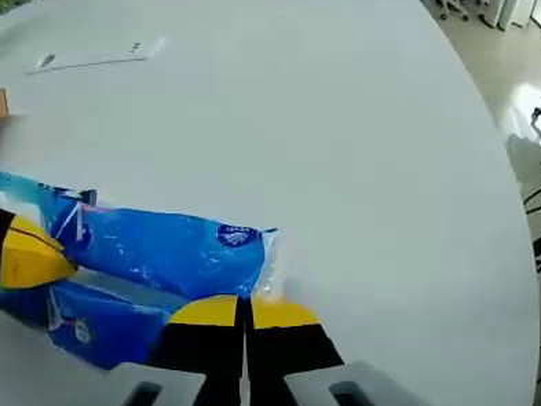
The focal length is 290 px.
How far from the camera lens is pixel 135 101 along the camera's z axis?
0.944 ft

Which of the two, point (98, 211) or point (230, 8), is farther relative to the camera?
point (230, 8)

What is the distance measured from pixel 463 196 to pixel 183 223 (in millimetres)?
230

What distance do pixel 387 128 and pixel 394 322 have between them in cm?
17.5

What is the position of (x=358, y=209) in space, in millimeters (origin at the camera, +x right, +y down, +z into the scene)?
(68, 6, 217)

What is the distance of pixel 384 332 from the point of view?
0.567 ft

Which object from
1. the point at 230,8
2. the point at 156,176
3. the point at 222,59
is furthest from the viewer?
the point at 230,8

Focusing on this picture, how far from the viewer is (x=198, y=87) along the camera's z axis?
0.292 metres

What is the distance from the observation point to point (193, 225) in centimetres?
13.0

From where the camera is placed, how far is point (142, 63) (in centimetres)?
32.5

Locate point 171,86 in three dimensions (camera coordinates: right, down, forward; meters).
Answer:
(-0.112, -0.132, 0.296)

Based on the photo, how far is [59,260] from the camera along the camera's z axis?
0.408 ft

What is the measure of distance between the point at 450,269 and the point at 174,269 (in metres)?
0.196

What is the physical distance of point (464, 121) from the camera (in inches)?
10.26

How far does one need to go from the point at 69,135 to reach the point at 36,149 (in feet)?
0.173

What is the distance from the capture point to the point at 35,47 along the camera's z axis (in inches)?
16.19

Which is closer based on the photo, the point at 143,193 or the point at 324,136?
the point at 143,193

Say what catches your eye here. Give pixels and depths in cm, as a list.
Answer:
- long blue soft tissue pack (163, 247): 12.3 cm
- blue-and-white wipes pack (91, 324): 11.6 cm
- white table (325, 103): 27.3 cm
- white paper strip (94, 52): 35.5 cm
